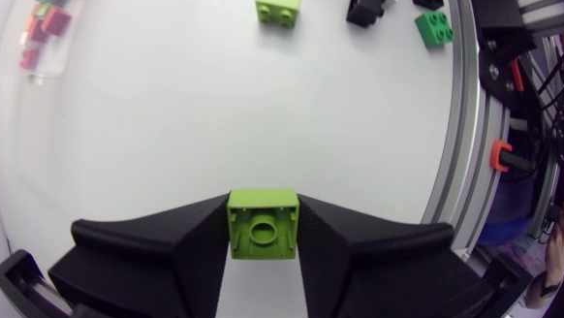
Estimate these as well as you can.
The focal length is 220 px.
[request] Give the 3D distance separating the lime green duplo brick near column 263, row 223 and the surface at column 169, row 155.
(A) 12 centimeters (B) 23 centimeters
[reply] (A) 12 centimeters
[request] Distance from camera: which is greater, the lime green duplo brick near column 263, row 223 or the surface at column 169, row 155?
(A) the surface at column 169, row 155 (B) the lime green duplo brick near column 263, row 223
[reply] (A) the surface at column 169, row 155
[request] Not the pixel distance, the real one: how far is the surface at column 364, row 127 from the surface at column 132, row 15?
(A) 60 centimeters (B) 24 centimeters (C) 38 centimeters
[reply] (B) 24 centimeters
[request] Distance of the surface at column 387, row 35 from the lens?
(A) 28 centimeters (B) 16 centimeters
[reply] (B) 16 centimeters
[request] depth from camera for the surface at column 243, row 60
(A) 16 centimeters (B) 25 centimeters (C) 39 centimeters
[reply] (A) 16 centimeters
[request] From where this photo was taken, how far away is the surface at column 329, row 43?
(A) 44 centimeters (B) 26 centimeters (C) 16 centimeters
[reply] (C) 16 centimeters
